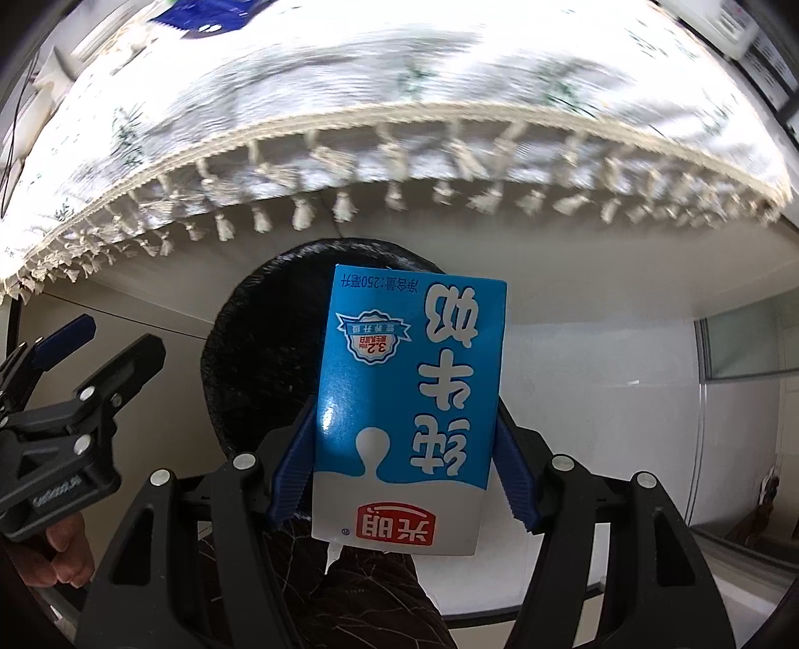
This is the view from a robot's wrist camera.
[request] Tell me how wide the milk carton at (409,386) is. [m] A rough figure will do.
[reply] 0.06 m, roughly.
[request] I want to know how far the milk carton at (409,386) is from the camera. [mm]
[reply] 102 mm, roughly.
